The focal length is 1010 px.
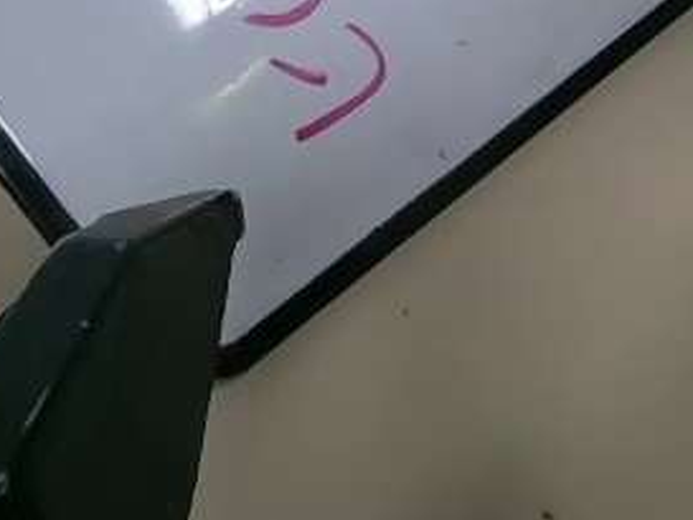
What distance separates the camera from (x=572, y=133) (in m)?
0.184

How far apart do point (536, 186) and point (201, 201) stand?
0.092 meters

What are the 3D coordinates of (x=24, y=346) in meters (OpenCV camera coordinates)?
(-0.021, 0.005, 0.070)

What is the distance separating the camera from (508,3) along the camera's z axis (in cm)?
18.4

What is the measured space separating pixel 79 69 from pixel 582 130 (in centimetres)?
8.9

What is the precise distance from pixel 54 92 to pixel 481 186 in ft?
0.241

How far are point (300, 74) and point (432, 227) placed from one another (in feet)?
0.116

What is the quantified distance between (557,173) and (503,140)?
0.041ft

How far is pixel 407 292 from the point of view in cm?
17.2

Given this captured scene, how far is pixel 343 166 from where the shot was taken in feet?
0.576

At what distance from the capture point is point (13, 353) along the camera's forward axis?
0.070m

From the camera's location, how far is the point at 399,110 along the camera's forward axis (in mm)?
179

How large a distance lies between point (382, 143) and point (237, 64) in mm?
28

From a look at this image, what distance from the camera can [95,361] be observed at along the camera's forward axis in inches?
2.78

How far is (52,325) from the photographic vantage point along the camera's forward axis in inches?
2.81

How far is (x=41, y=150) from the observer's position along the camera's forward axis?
0.161m

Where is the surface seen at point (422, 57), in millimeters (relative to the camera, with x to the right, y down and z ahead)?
(14, -37, 180)

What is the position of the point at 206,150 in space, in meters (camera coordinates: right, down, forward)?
(-0.023, -0.018, 0.170)
